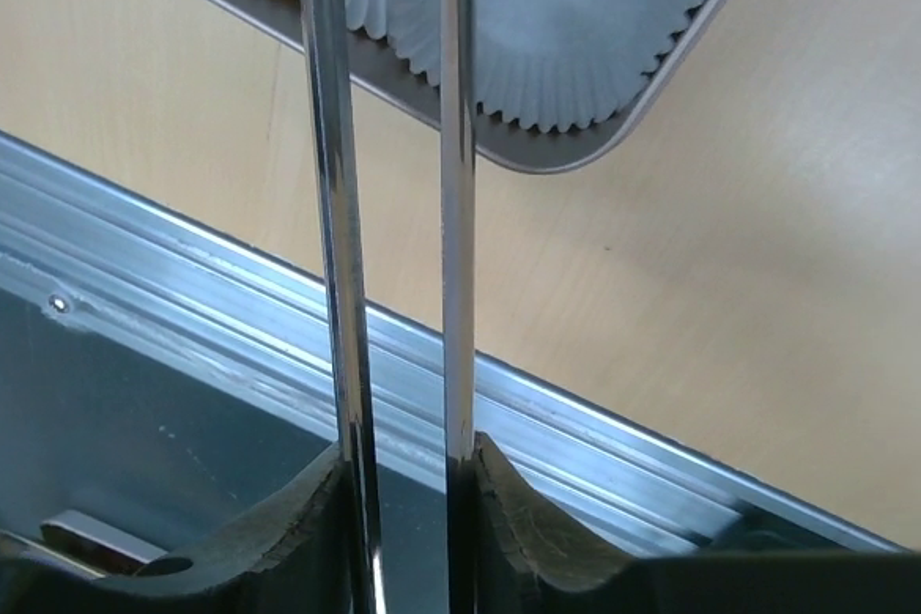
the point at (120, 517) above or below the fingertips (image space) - below
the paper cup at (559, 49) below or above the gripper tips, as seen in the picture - above
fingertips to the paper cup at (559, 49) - 4.1 inches
